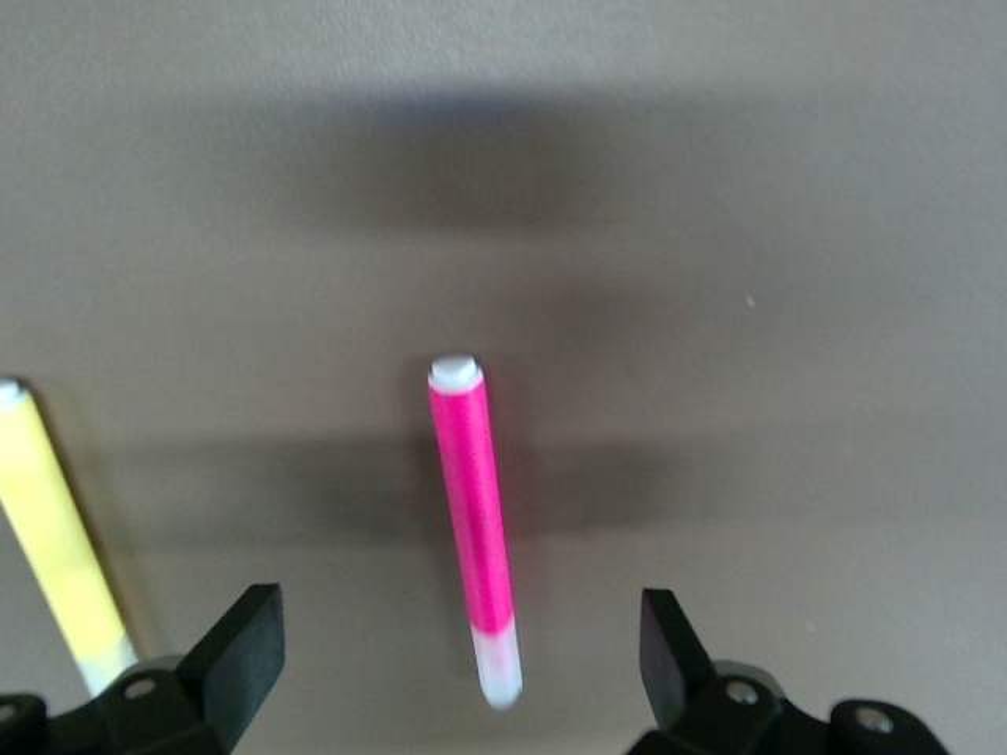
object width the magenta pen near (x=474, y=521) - 1.6 cm
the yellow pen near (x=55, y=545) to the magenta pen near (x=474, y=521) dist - 13.0 cm
